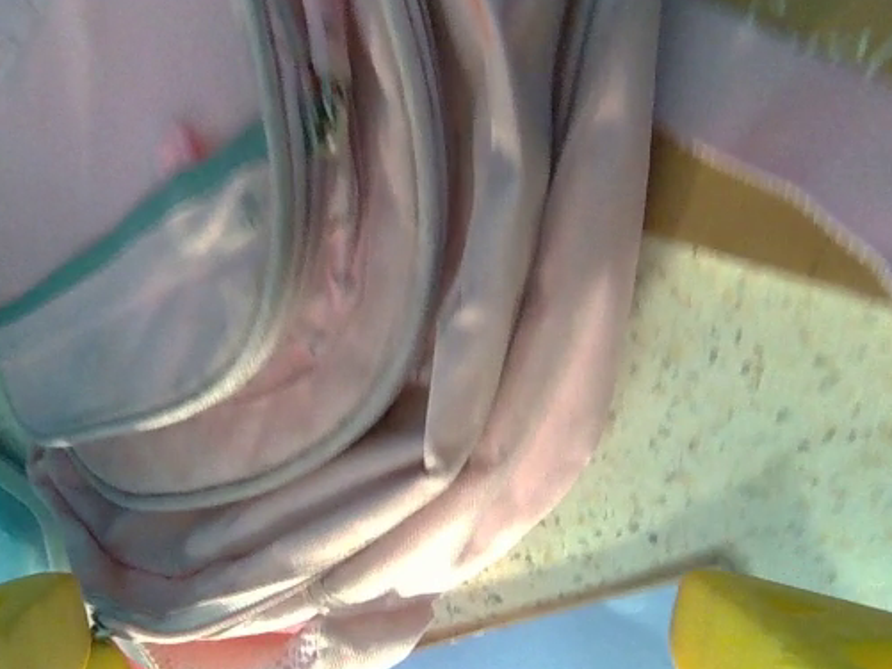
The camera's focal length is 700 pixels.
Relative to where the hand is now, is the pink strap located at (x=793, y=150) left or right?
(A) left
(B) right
(B)
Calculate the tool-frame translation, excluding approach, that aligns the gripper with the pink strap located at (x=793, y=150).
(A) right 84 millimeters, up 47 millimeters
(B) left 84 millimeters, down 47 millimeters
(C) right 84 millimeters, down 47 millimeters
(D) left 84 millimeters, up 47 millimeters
(A)
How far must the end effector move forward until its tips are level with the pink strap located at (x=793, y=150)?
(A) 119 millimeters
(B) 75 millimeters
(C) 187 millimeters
(B)
